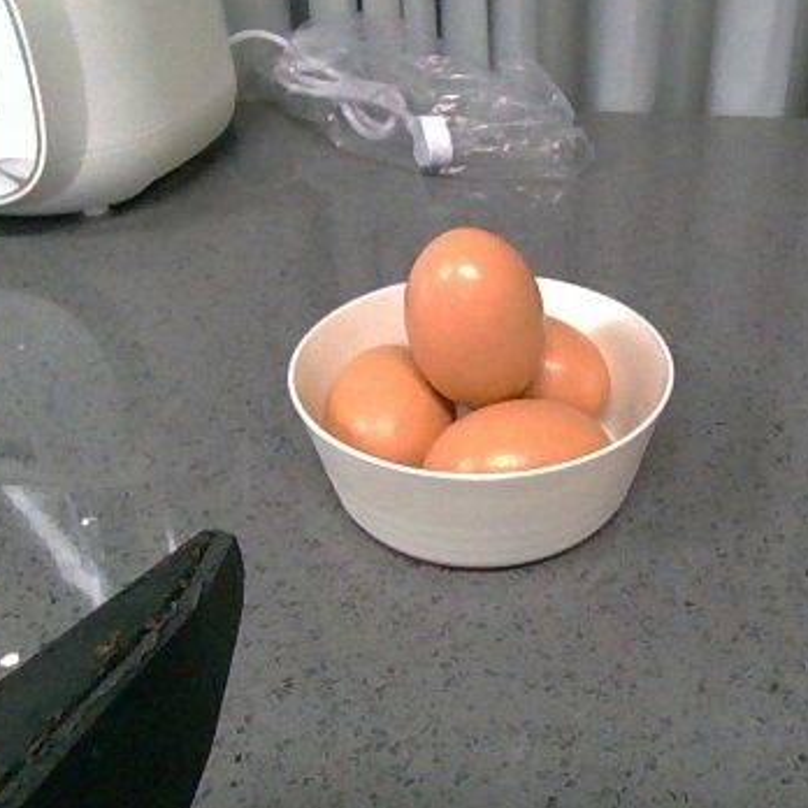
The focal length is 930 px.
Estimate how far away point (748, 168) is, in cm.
59.1
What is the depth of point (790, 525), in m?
0.294
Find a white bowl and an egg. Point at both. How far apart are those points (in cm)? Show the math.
White bowl: at (507, 518), depth: about 25.2 cm
Egg: at (474, 314), depth: about 26.4 cm
Gap across the image: about 5.7 cm
Depth gap = 26.4 - 25.2 = 1.2 cm
Total distance = sqrt(gap across the image^2 + depth gap^2) = sqrt(5.7^2 + 1.2^2) = 5.8 cm
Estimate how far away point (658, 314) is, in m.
0.418
